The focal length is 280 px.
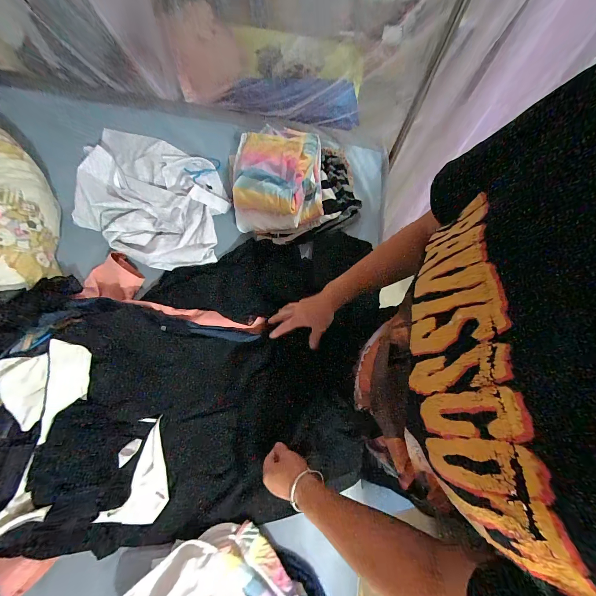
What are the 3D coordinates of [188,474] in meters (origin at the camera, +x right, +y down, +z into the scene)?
(-0.216, 0.348, 0.546)

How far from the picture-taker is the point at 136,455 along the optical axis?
0.547 metres

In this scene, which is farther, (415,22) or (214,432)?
(415,22)

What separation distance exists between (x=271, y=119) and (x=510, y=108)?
0.721m

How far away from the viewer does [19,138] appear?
2.758ft

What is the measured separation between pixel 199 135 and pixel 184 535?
3.481 feet

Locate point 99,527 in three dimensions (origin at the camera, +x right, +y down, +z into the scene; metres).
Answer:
(-0.359, 0.414, 0.500)

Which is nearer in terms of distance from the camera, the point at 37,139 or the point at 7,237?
the point at 7,237

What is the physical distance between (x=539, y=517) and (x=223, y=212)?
0.779m

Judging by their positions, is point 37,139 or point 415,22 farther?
point 37,139

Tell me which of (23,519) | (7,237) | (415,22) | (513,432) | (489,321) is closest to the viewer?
(513,432)

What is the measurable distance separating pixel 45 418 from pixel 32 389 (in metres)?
0.060

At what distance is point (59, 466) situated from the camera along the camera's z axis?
1.687 ft

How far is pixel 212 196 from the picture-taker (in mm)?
746

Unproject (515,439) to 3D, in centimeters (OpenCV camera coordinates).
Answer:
(11.4, 7.4, 14.6)

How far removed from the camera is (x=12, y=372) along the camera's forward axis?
52.1 cm

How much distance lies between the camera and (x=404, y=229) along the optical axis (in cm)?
44.2

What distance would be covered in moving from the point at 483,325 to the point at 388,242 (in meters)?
0.298

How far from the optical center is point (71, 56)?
0.901 metres

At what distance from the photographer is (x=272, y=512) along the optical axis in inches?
21.29

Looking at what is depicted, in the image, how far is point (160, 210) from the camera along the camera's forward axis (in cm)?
70.7

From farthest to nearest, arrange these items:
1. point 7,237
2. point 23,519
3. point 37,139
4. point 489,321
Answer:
point 37,139 → point 7,237 → point 23,519 → point 489,321

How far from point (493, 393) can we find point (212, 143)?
1.053 m
